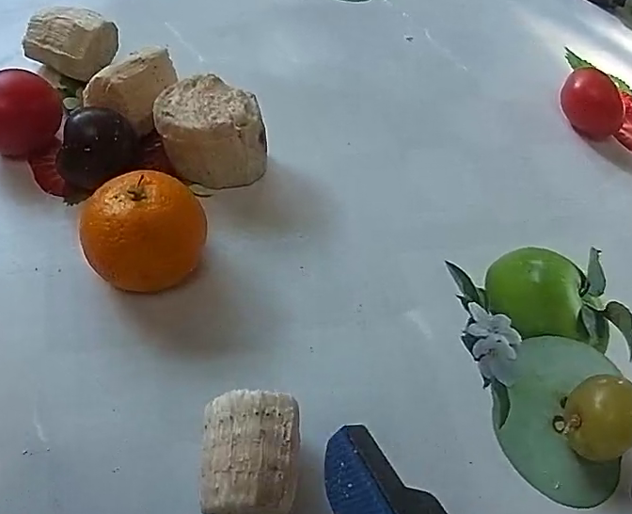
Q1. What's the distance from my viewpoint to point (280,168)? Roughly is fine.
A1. about 0.20 m

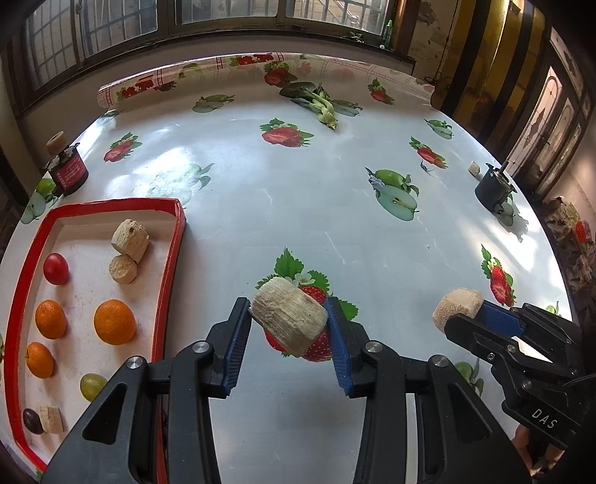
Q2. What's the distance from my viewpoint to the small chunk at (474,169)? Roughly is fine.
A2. about 0.32 m

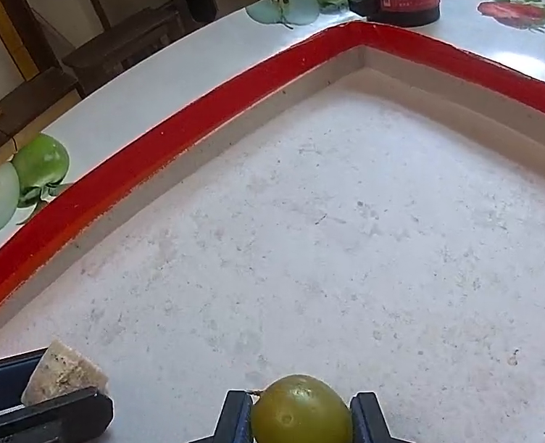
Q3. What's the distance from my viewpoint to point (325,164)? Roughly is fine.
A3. about 0.20 m

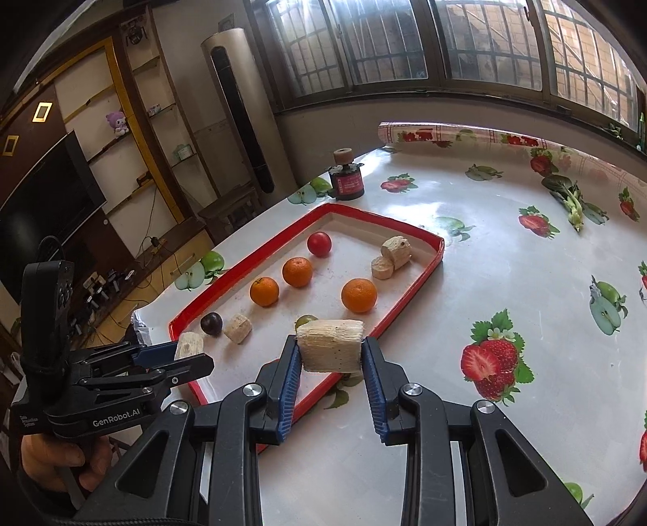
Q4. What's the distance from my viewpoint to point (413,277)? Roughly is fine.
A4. about 0.27 m

